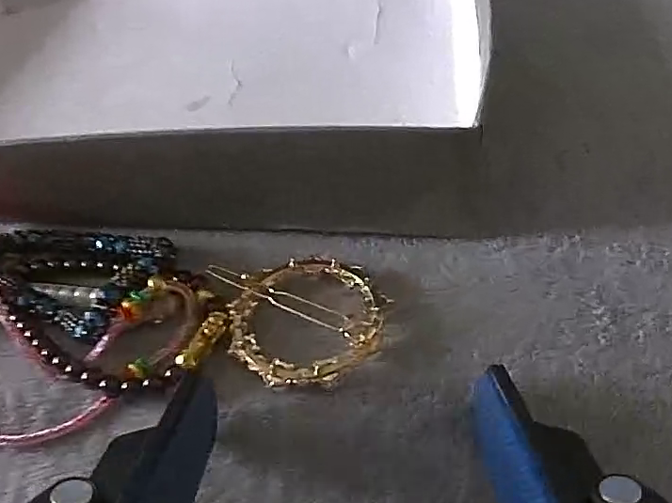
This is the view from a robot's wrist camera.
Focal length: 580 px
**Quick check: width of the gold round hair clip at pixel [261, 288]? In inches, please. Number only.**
1.4

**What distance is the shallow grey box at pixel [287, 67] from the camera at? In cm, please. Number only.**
21.6

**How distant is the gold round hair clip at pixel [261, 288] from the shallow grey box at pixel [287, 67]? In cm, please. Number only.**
10.6

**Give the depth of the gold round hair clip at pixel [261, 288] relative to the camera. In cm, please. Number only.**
14.7

